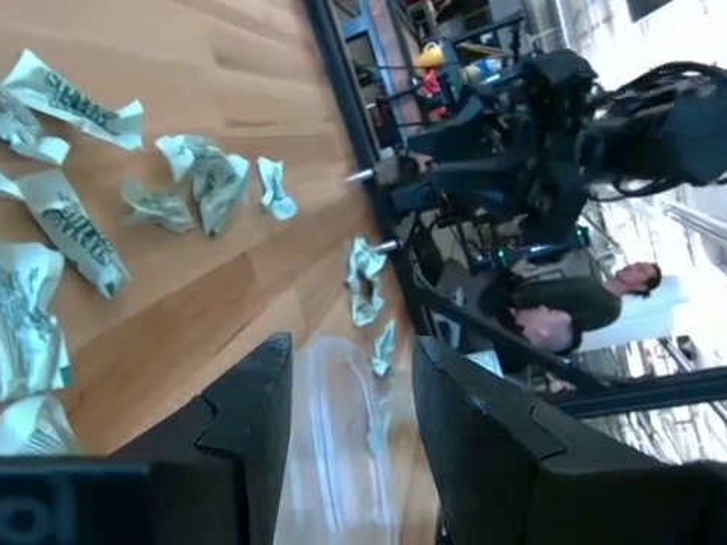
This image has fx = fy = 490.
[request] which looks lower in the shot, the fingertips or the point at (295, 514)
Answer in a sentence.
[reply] In the shot, the point at (295, 514) appears lower than the fingertips.
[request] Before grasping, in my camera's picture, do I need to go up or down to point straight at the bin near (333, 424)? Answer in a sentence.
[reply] To be aimed dead at the bin near (333, 424), I should move in my camera view down.
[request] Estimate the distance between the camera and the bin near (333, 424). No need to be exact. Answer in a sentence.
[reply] The distance from the camera to the bin near (333, 424) is 15 in.
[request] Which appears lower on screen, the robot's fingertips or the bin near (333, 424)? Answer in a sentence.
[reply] In the image, the bin near (333, 424) appears lower than the robot's fingertips.
